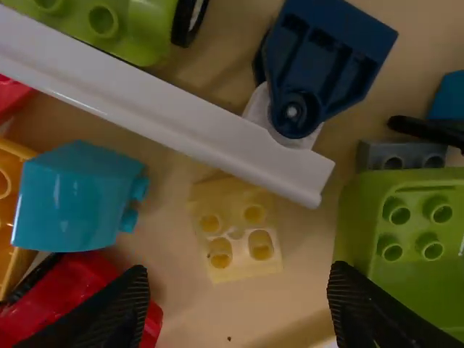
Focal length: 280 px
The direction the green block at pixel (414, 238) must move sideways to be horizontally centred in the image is left.
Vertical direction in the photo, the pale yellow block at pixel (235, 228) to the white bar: up.
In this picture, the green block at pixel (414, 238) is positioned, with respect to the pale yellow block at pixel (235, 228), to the right.
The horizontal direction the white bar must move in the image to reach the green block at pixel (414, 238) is right.
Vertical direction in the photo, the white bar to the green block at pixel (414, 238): down.
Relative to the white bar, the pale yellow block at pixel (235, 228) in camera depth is farther.
